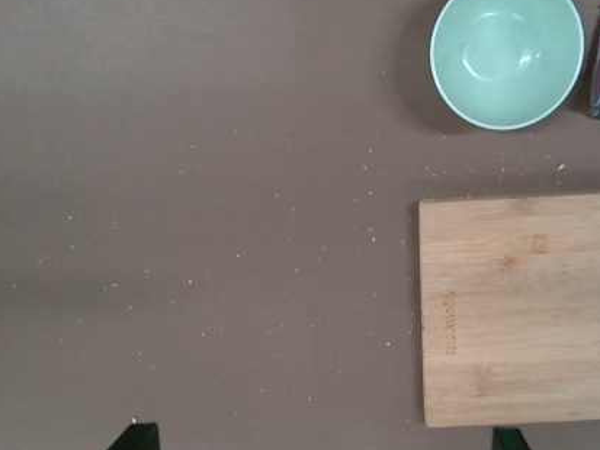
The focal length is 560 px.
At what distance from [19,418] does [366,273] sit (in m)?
0.41

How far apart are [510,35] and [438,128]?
9.8 centimetres

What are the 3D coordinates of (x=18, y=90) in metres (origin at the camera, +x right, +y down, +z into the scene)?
(-0.248, -0.119, 0.532)

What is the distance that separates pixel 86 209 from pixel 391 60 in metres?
0.32

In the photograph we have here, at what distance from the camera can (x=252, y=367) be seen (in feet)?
1.91

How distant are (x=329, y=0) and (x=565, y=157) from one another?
251 millimetres

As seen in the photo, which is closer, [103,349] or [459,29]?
[459,29]

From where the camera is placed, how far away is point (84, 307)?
58.4 centimetres

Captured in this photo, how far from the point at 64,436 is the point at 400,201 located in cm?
44.0

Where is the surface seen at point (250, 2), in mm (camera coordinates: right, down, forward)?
(-41, -189, 487)

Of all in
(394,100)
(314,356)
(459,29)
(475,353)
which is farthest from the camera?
(314,356)

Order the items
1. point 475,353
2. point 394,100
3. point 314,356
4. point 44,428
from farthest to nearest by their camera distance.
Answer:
point 44,428 > point 314,356 > point 475,353 > point 394,100

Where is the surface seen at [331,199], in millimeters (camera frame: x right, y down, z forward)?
(31, -23, 524)

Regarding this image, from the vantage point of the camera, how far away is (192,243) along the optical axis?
55.2cm

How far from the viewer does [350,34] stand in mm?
483

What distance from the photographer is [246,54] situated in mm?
499

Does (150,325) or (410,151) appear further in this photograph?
(150,325)

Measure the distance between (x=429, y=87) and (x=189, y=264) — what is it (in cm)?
28.0

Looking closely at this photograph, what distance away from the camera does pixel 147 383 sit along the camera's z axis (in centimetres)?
60.0

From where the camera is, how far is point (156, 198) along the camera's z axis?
54.4 centimetres

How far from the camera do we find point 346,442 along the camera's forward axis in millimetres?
593

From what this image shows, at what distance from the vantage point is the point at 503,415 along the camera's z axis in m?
0.55

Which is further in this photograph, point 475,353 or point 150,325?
point 150,325
